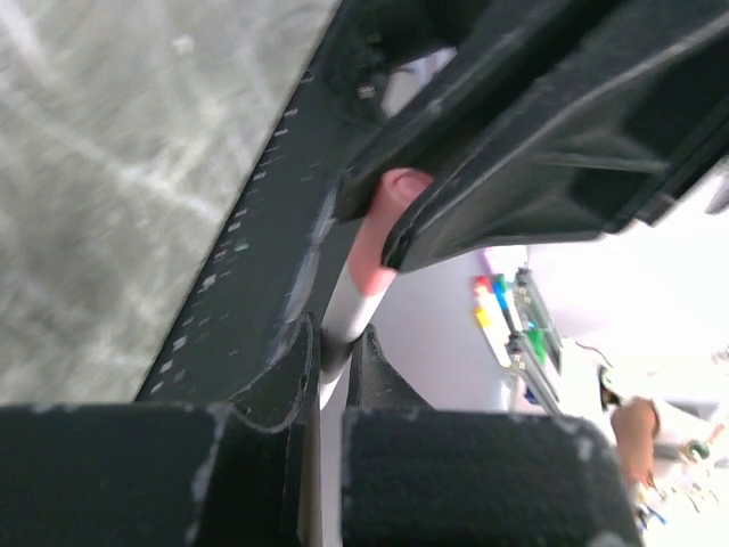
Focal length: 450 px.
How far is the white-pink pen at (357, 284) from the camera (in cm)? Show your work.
True size ≈ 1.2 cm
Edges: (339, 276), (383, 295)
Size in pixels = sqrt((383 - 339)^2 + (295 - 276)^2) = 48 px
Distance from the camera = focal length * true size / size in pixels = 450 * 1.2 / 48 = 11.2 cm
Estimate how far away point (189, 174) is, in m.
0.248
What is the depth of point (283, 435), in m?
0.048
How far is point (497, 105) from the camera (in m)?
0.092
